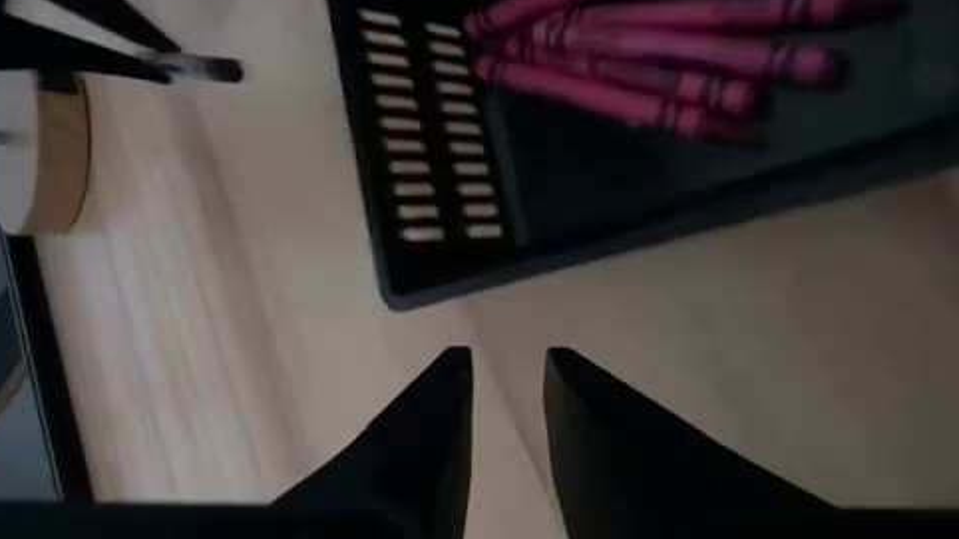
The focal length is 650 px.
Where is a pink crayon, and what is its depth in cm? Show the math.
Position in the image: (820, 6)
Endpoints: (571, 15), (908, 5)
Apparent span = √((908 − 571)² + (15 − 5)²) = 337 px
Actual span ≈ 8.3 cm
Depth = focal length × actual span ÷ apparent span = 650 × 8.3 ÷ 337 = 16.0 cm
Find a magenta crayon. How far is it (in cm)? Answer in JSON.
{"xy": [737, 96], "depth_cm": 16.2}
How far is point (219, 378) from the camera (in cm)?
34.4
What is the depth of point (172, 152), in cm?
37.0
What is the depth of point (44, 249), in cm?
51.7
